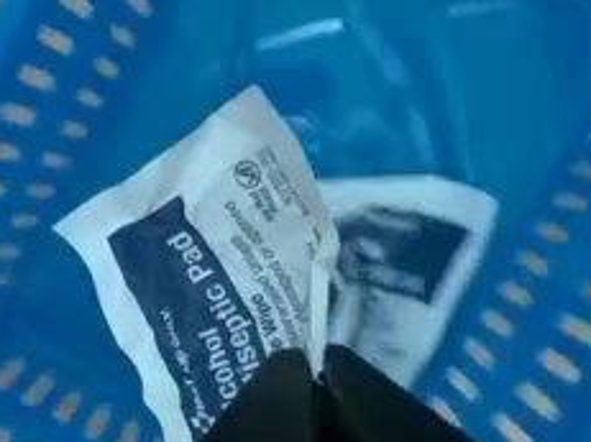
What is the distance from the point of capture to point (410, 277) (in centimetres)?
17.3

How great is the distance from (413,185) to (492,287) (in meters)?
0.03

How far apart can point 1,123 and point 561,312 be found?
10.1 centimetres

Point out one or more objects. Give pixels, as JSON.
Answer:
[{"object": "blue label", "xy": [218, 305]}]

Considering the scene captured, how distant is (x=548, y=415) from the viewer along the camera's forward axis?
5.48 inches

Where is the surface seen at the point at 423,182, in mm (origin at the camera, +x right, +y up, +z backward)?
(26, 8, -173)

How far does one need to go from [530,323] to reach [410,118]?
0.05 metres

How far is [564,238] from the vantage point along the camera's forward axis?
16.1cm

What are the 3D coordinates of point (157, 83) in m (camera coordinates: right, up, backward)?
(-0.029, 0.029, -0.171)

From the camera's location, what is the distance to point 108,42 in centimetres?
15.3

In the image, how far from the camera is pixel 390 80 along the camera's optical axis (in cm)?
17.4

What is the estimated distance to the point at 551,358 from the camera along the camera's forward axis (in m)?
0.15

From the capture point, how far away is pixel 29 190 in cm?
15.4

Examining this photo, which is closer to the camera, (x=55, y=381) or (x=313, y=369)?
(x=313, y=369)

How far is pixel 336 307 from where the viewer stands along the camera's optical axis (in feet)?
0.56

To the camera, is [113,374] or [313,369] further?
[113,374]

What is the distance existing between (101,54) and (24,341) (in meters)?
0.06

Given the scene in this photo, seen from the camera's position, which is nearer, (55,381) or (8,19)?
(8,19)
